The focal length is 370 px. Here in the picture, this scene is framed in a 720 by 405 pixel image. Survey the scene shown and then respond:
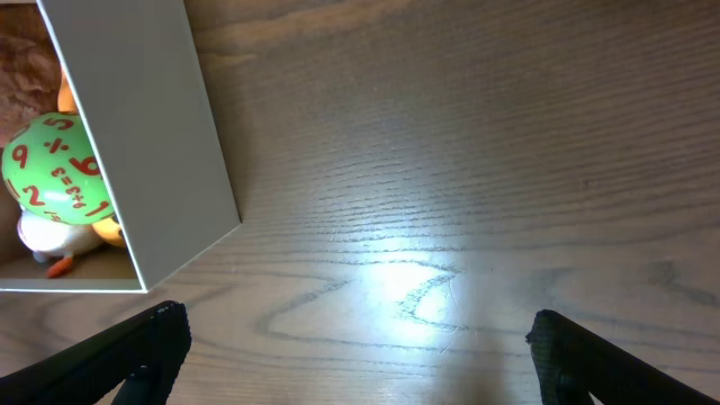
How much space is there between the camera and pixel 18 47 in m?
0.229

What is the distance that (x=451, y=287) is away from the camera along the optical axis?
27.5 centimetres

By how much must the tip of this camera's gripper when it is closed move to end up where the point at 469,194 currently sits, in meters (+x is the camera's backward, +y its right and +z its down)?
(-0.154, 0.077, -0.040)

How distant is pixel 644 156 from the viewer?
0.704 ft

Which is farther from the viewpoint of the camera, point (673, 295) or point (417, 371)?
point (417, 371)

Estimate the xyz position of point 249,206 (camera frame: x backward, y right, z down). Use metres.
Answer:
(-0.298, -0.088, 0.004)

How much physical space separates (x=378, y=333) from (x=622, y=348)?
0.177 metres

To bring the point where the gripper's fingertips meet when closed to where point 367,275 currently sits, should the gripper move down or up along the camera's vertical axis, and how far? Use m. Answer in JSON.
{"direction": "down", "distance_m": 0.024}

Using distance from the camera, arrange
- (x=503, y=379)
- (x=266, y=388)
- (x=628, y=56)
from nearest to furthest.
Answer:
(x=628, y=56) → (x=503, y=379) → (x=266, y=388)

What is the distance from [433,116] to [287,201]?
12.8 centimetres

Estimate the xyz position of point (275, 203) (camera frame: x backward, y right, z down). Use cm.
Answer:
(-29.0, -6.5, 0.2)

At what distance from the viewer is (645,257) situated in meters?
0.233

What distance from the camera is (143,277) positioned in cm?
21.4

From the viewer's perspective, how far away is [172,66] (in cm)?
24.6

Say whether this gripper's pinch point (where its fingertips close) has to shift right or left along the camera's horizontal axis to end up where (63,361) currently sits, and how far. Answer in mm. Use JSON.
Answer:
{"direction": "left", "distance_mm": 52}

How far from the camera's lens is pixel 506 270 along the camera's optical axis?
25.9 centimetres

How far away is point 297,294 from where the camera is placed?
314 millimetres

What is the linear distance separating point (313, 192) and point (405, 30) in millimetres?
129

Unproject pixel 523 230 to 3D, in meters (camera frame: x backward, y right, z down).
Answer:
(-0.247, 0.113, 0.020)

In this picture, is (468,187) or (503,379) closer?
(468,187)

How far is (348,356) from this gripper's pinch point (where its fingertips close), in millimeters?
250

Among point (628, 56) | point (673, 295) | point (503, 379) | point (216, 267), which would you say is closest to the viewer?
point (628, 56)

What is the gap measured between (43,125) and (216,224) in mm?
120

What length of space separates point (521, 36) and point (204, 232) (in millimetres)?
245

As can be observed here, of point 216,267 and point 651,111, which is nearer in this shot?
point 651,111

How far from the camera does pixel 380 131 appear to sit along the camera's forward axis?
250 mm

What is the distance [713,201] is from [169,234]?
33.3 cm
